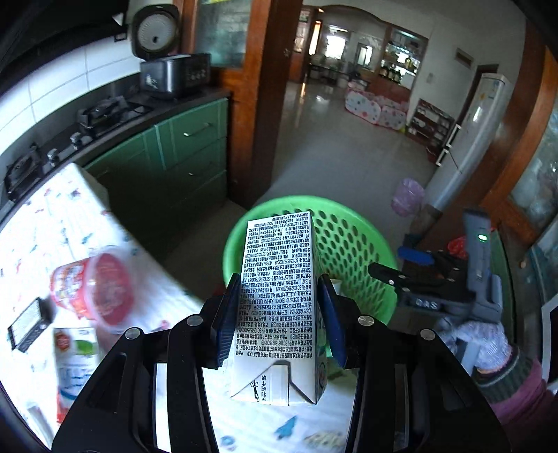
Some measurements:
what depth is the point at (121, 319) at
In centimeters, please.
18.3 centimeters.

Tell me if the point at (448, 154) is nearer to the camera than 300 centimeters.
Yes.

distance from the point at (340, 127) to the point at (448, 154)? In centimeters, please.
162.9 centimeters.

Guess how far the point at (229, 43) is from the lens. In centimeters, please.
75.7 centimeters.

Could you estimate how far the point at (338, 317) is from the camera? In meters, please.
0.077 meters.

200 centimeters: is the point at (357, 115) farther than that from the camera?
Yes.

